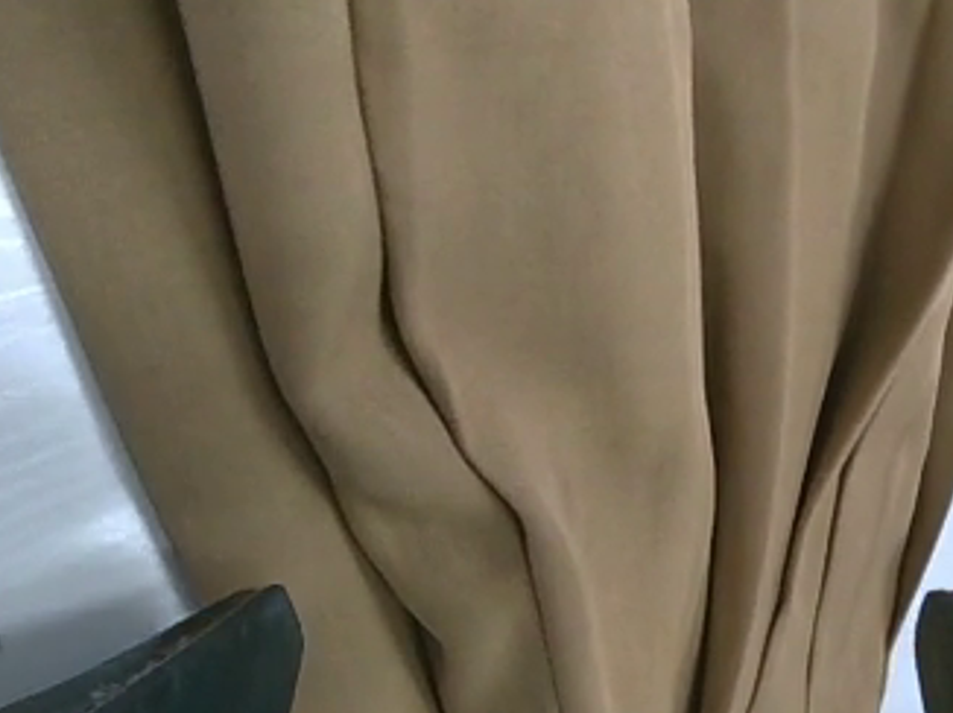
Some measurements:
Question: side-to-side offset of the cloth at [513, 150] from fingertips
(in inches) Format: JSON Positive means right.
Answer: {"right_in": -0.5}

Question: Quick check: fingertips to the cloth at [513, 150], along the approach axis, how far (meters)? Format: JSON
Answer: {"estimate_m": 0.054}

